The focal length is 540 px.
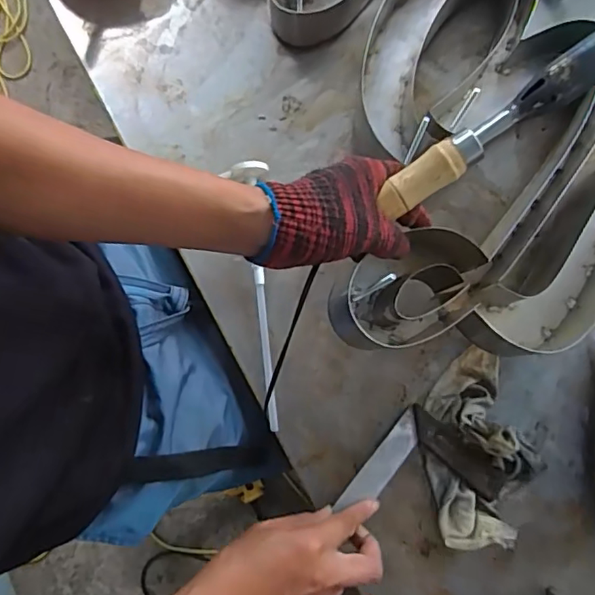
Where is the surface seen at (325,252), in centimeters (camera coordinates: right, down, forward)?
(2.0, -3.2, 38.3)

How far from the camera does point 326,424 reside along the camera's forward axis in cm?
54.0

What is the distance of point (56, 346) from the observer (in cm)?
37.8

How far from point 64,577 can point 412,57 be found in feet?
4.167

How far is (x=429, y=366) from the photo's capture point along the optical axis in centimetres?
54.6

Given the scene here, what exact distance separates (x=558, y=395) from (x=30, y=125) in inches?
20.46

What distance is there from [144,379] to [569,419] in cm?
41.7

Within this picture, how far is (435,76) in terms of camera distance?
605 mm

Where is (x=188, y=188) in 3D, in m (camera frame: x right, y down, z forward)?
(-0.074, -0.074, 0.364)

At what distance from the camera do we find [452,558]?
509mm

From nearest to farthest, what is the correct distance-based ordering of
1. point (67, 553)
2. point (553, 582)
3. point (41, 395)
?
1. point (41, 395)
2. point (553, 582)
3. point (67, 553)

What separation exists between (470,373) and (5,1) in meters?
1.598

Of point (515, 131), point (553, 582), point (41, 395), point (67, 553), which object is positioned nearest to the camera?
point (41, 395)

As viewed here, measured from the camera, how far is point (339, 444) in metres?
0.533

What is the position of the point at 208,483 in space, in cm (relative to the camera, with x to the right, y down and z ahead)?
(-8.9, 18.6, 54.0)

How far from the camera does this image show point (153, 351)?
51.0 cm

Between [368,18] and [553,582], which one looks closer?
[553,582]

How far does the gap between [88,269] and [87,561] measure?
1018mm

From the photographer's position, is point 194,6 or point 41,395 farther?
point 194,6

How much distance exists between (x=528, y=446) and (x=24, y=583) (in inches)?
46.97

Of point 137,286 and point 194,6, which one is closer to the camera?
point 137,286

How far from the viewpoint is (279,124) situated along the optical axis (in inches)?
23.45

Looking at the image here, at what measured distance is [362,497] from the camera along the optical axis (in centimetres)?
48.9
